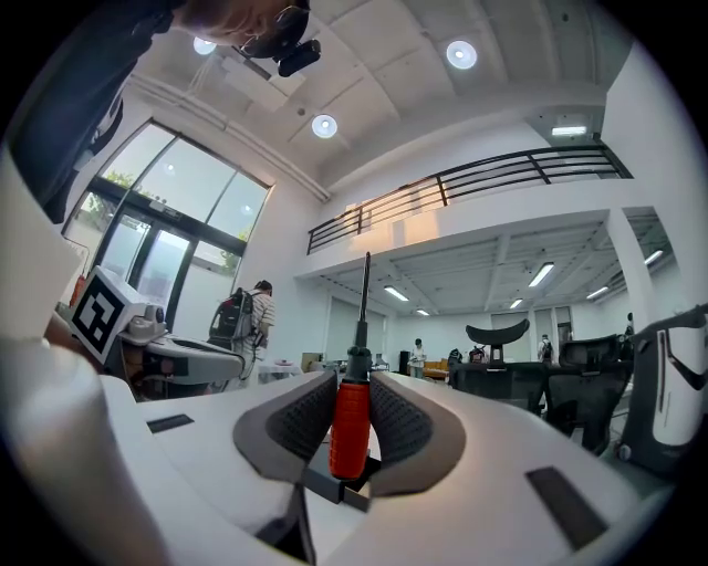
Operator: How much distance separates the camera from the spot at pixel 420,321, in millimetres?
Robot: 6214 mm
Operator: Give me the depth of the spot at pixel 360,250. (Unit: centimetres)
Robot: 254.7 cm
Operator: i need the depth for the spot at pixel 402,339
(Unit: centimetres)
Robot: 645.8 cm
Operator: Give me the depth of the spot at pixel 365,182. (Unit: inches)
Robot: 131.9 in
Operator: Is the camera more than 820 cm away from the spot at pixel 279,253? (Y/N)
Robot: N
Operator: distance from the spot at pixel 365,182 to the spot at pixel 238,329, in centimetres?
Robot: 366.1 cm
